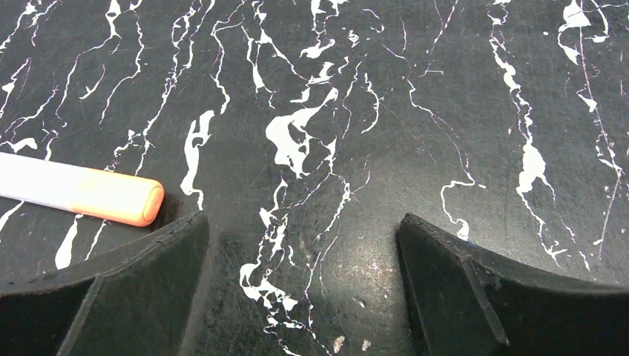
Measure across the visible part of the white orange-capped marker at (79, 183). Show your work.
Real span ~ 2.4 cm
Edge pixels: (75, 212), (83, 166)
Span in pixels = sqrt((83 - 75)**2 + (212 - 166)**2) = 47 px
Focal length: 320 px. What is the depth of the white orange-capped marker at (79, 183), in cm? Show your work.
Distance = focal length * real span / span in pixels = 320 * 2.4 / 47 = 16.3 cm
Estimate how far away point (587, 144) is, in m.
0.162
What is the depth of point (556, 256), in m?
0.144
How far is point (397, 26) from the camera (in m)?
0.201
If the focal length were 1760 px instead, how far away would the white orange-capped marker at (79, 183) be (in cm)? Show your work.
Distance = focal length * real span / span in pixels = 1760 * 2.4 / 47 = 89.9 cm
